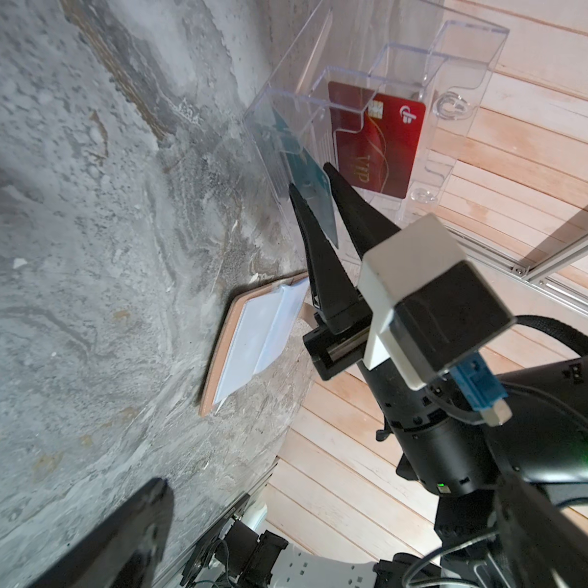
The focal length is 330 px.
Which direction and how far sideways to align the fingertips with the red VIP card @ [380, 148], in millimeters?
right: 30 millimeters

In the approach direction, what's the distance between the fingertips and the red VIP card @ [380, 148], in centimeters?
~16.1 centimeters

